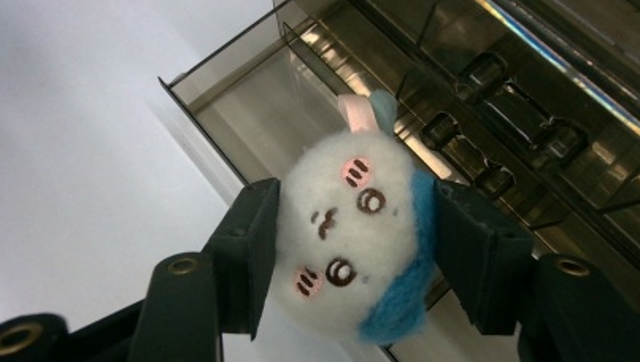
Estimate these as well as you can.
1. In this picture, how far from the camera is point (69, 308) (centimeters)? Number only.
15.5
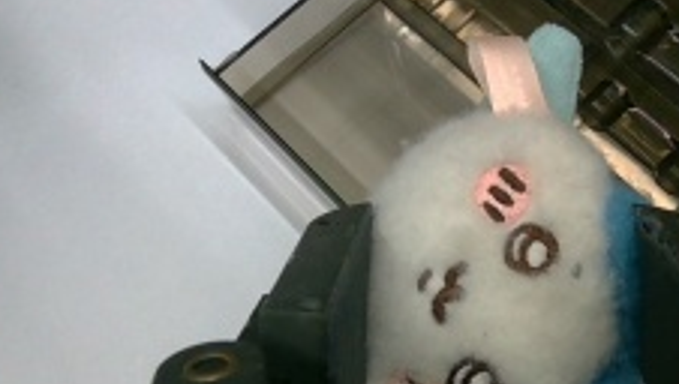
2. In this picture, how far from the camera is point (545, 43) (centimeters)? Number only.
9.9
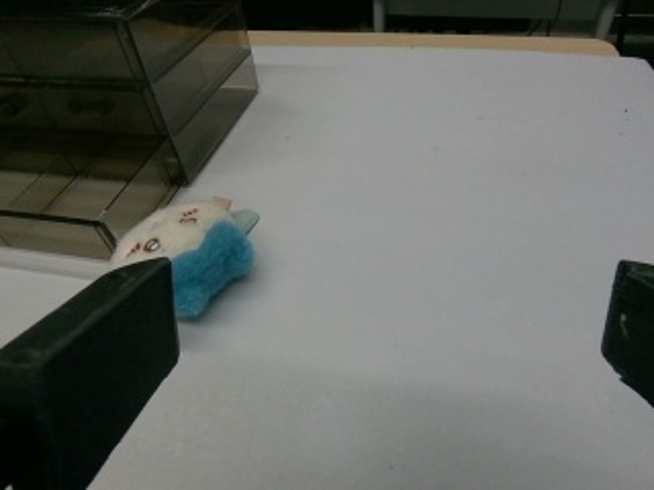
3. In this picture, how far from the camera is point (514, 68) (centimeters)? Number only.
36.0
